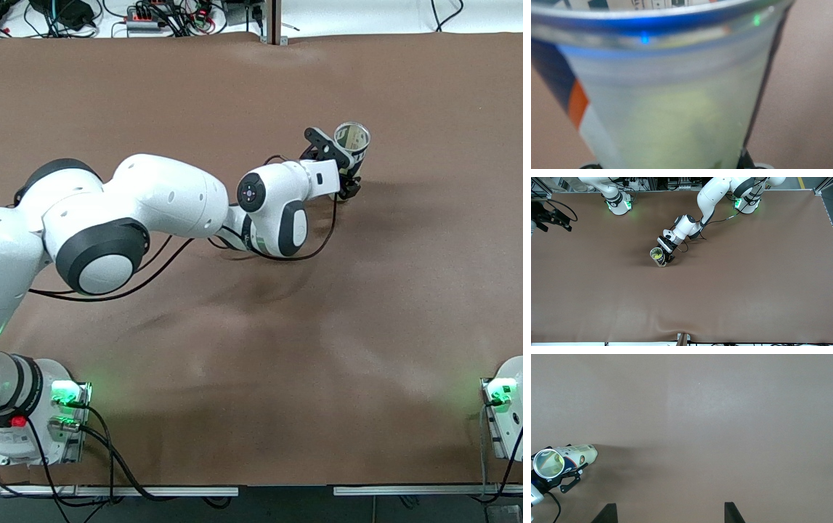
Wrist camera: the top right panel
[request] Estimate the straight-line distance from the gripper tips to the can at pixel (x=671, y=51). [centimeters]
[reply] That's about 11.8 cm.
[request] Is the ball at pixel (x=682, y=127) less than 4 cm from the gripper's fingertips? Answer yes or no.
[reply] No.
